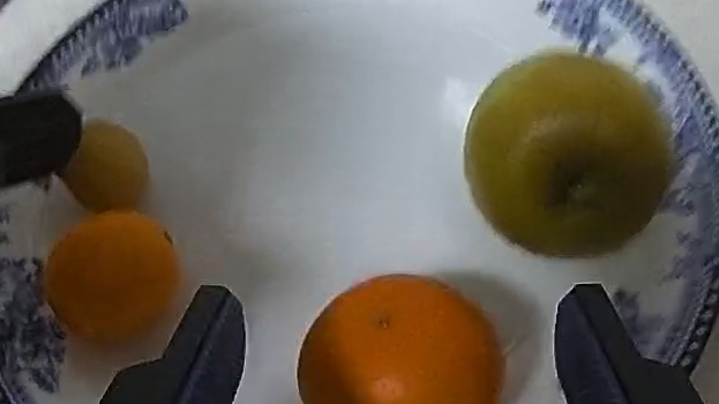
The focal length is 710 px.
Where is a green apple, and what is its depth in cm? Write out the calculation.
Pixel: (569, 152)
Edges: (463, 154), (674, 154)
Size in the image = 674 - 463 = 211 px
True size ≈ 4.8 cm
Distance = focal length × true size / size in the image = 710 × 4.8 / 211 = 16.2 cm
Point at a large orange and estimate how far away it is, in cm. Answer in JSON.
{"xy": [402, 366], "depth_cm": 11.9}
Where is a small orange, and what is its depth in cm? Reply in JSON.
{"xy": [110, 274], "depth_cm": 15.5}
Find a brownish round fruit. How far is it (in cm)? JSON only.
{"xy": [107, 164], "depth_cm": 18.5}
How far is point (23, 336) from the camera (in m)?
0.160
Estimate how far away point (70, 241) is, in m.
0.158
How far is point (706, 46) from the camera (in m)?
0.221
